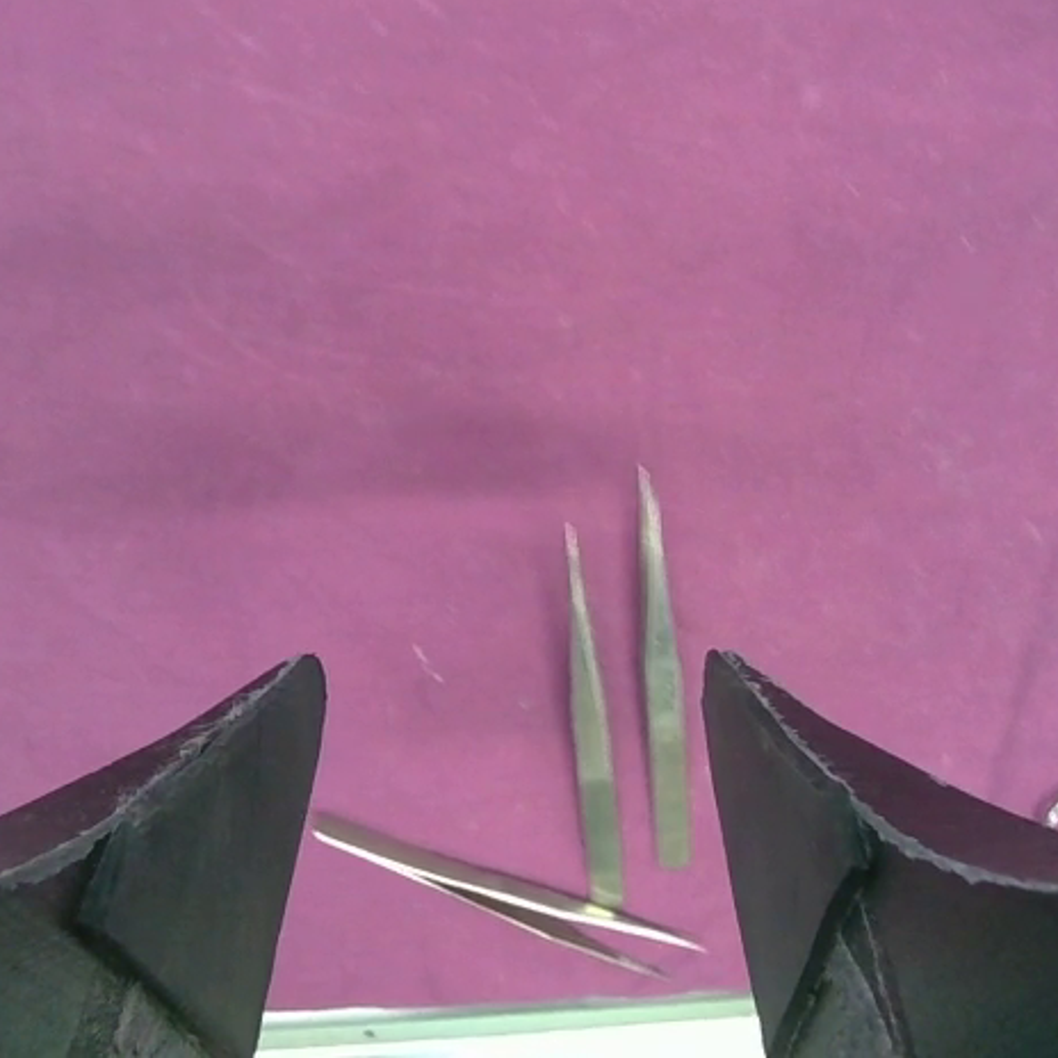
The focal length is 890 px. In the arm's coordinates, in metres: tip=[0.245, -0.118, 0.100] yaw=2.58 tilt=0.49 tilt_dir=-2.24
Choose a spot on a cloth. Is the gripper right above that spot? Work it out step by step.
Cloth: pixel (272, 288)
Going straight down, the gripper lands at: (507, 495)
Gap right in the image ~ -0.054 m
Gap up in the image ~ 0.052 m
Image right, in the arm's axes = (cos(yaw), sin(yaw)) = (cos(2.58), sin(2.58)) = (-0.846, 0.533)
Image up, in the arm's axes = (-sin(yaw), cos(yaw)) = (-0.533, -0.846)
Move = gap right * image right + gap up * image up = -0.054 * (-0.846, 0.533) + 0.052 * (-0.533, -0.846) = (0.018, -0.073) m
Target = tip + move = (0.245, -0.118) + (0.018, -0.073) = (0.263, -0.191) m
Distance to move = sqrt(0.018**2 + (-0.073)**2) = 0.075 m
Lined up (within 0.02 m)? 0.075 >= 0.02, so no
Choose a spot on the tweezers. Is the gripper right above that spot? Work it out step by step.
Tweezers: pixel (546, 910)
Going straight down, the gripper lands at: (507, 495)
Gap right in the image ~ 0.011 m
Gap up in the image ~ -0.137 m
Image right, in the arm's axes = (cos(yaw), sin(yaw)) = (cos(2.58), sin(2.58)) = (-0.846, 0.533)
Image up, in the arm's axes = (-sin(yaw), cos(yaw)) = (-0.533, -0.846)
Move = gap right * image right + gap up * image up = 0.011 * (-0.846, 0.533) + (-0.137) * (-0.533, -0.846) = (0.064, 0.122) m
Target = tip + move = (0.245, -0.118) + (0.064, 0.122) = (0.309, 0.004) m
Distance to move = sqrt(0.064**2 + 0.122**2) = 0.138 m
Lined up (within 0.02 m)? 0.138 >= 0.02, so no
